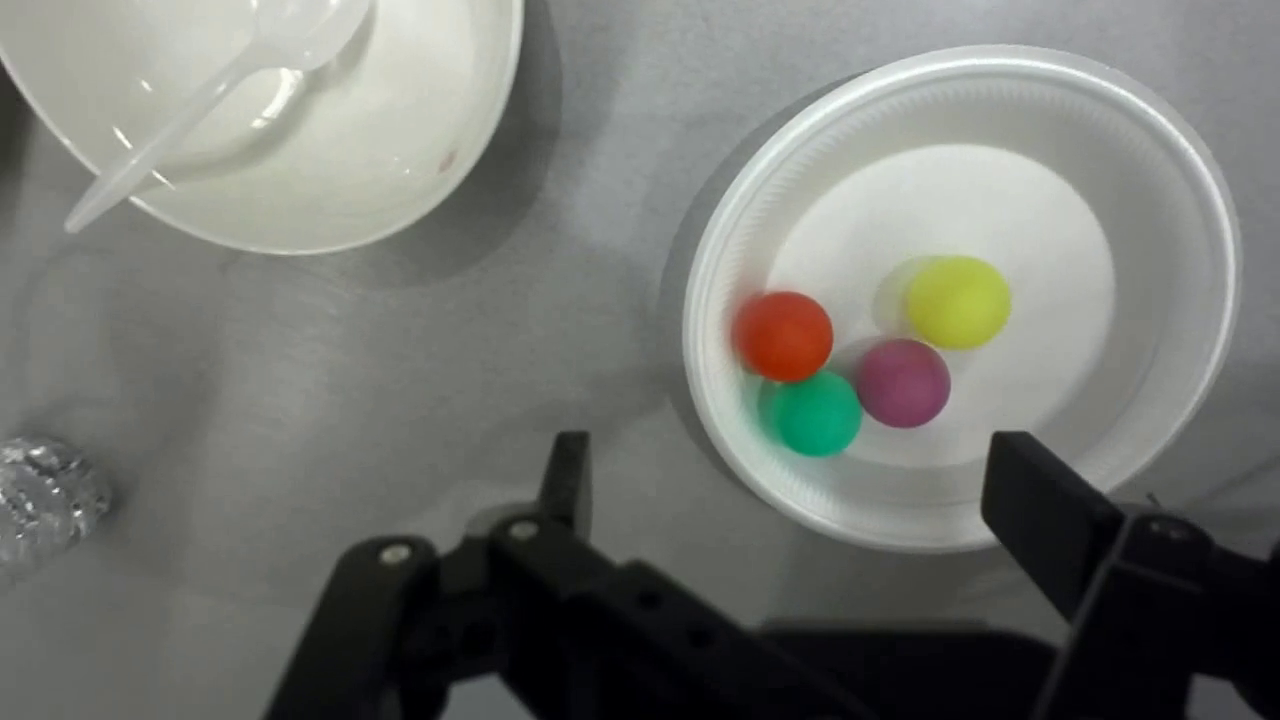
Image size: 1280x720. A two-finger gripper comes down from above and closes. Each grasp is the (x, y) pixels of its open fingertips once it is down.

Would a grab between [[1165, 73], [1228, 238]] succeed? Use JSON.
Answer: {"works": false, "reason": "finger_hits_object"}

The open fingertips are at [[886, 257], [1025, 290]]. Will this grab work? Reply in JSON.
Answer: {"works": true}

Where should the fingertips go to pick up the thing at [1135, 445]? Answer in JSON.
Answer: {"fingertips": [[887, 262], [971, 358]]}

